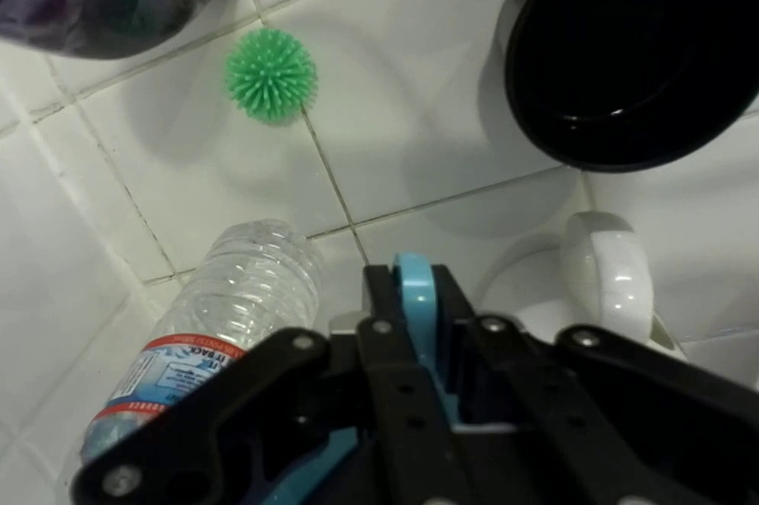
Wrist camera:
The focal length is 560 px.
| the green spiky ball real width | 4 centimetres |
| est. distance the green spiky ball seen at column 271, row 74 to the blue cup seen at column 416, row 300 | 13 centimetres |
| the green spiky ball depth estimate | 23 centimetres |
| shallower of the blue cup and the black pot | the blue cup |
